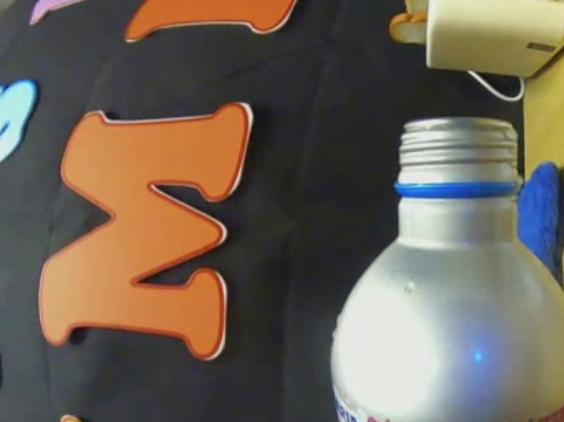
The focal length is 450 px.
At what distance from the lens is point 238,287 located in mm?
522

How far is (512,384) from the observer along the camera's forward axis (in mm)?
67

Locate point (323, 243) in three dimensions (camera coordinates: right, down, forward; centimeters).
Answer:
(4.9, 4.4, 52.3)

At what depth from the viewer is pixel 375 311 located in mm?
87

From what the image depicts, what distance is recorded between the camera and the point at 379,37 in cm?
60.6

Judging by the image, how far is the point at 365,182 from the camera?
54.3 cm

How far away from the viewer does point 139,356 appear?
0.524 metres

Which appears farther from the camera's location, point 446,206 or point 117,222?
point 117,222

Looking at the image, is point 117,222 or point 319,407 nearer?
point 319,407

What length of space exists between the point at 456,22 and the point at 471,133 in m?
0.396

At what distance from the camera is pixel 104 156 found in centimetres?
61.8

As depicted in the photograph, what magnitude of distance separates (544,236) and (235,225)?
0.354m

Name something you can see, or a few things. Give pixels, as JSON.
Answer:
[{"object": "water bottle", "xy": [456, 365]}]

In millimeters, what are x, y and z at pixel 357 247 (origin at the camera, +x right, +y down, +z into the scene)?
(90, 49, 516)

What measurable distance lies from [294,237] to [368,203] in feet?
0.332

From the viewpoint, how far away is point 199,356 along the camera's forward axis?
0.506 metres

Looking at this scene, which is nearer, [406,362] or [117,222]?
[406,362]

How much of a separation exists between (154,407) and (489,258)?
53.7 cm
